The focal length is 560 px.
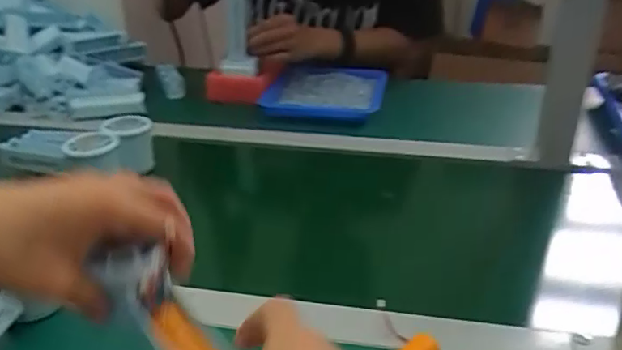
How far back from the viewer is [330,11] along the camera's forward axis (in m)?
1.04

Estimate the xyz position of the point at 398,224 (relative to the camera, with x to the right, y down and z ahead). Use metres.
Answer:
(0.177, 0.100, 1.136)

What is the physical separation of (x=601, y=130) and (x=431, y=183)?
12.51 inches

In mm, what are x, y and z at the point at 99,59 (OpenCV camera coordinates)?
(-350, -191, 923)

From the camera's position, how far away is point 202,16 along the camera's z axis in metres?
0.98

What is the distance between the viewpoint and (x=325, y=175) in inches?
40.63

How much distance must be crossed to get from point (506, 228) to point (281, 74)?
52.6 cm

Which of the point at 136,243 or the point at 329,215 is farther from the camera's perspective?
the point at 329,215

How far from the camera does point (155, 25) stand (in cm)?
107.6

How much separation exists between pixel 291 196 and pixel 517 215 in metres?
0.43

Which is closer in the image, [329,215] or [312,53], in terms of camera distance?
[312,53]

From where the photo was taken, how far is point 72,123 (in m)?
0.80

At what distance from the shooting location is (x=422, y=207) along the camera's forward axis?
1081 mm

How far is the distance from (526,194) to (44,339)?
2.720 feet

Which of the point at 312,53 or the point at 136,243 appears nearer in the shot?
the point at 136,243

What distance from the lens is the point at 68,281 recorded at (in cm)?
27.7

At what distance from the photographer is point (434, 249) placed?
1.17m

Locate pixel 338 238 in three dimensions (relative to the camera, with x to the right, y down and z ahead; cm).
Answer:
(5.9, 13.5, 119.1)

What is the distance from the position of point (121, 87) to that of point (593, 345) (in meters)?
0.74

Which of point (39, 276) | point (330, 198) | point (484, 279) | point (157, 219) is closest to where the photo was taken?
point (39, 276)

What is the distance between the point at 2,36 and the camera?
83.6 cm

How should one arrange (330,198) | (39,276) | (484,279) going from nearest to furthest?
(39,276) → (330,198) → (484,279)

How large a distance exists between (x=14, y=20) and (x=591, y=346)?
3.056 ft
